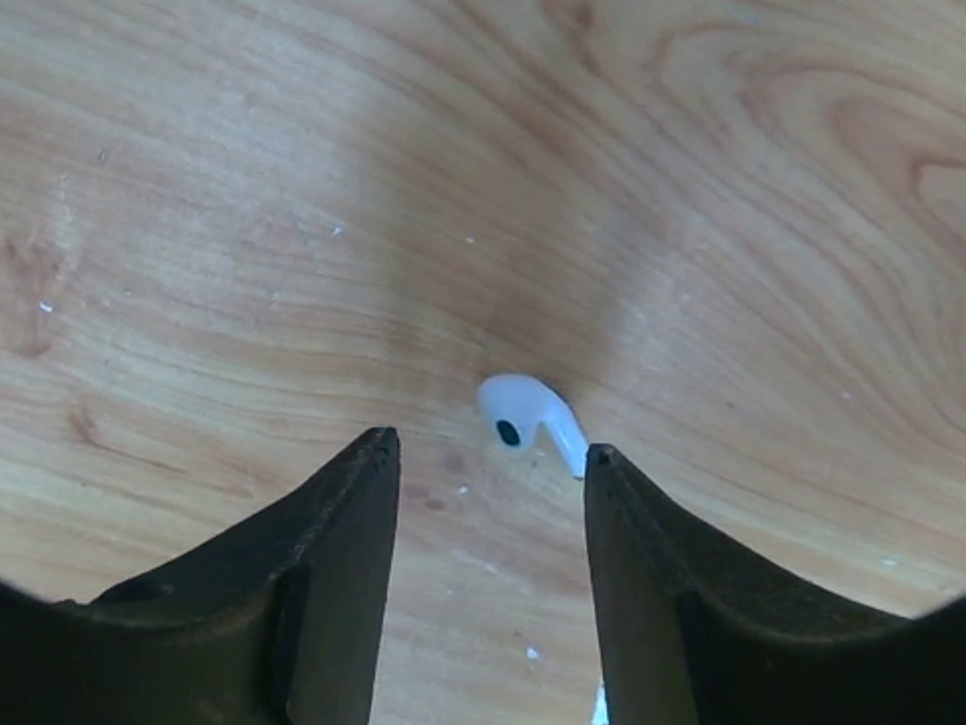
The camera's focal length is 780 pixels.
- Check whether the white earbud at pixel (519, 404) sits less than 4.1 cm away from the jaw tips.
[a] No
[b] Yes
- [b] Yes
